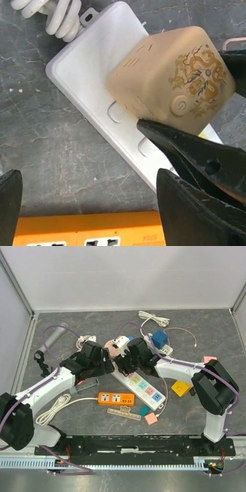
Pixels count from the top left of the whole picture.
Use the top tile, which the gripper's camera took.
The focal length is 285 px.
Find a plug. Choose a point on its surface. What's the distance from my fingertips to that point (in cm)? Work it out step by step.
Where the fingertips would meet: at (87, 176), depth ≈ 14.9 cm
Plug: at (172, 81), depth ≈ 16.7 cm
Forward = object depth - fingertip depth = 16.7 - 14.9 = 1.8 cm
Right of the fingertips ≈ 4.9 cm
Down from the fingertips ≈ -5.4 cm
Straight-line distance = sqrt(forward^2 + right^2 + down^2) = sqrt(1.8^2 + 4.9^2 + (-5.4)^2) = 7.5 cm
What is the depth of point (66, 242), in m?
0.23
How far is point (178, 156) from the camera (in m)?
0.17
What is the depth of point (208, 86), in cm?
17.7
